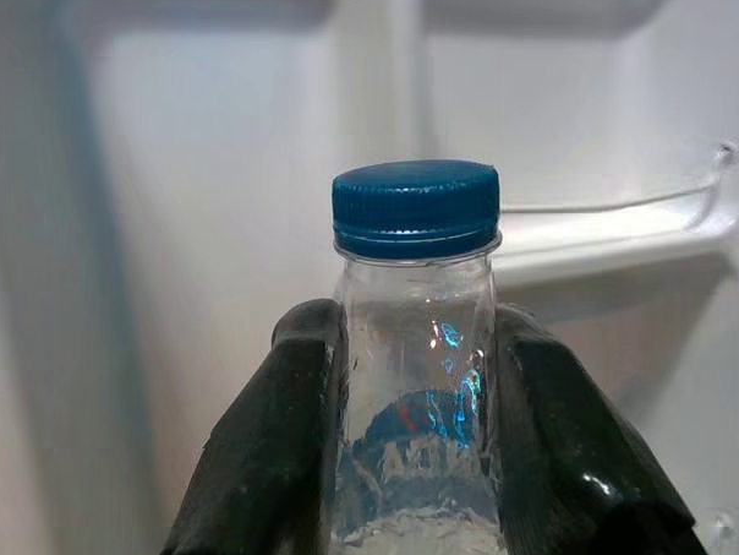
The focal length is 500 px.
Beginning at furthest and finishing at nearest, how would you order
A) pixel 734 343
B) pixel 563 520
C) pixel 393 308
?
1. pixel 734 343
2. pixel 393 308
3. pixel 563 520

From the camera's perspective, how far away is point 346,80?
173 millimetres

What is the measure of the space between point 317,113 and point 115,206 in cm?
7.5

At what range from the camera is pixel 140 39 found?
15.6 cm

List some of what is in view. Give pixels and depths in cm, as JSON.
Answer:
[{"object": "blue cap", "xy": [415, 207], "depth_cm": 7.4}]

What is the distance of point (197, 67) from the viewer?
6.38 inches

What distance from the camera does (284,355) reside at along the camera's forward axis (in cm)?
7.5

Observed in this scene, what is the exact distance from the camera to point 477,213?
0.076 m

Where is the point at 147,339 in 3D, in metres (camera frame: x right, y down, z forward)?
(-0.080, 0.023, 0.181)

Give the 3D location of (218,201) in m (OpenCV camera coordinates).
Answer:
(-0.053, -0.027, 0.174)

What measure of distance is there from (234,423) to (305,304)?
0.036 m

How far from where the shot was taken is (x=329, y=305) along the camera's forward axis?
0.313ft

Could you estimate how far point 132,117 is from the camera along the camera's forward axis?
0.528 ft

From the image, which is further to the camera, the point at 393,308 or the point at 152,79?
the point at 152,79

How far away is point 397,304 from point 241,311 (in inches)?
4.49

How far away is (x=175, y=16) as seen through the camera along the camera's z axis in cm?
15.7

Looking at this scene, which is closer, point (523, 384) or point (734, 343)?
point (523, 384)

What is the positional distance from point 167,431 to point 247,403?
0.481ft
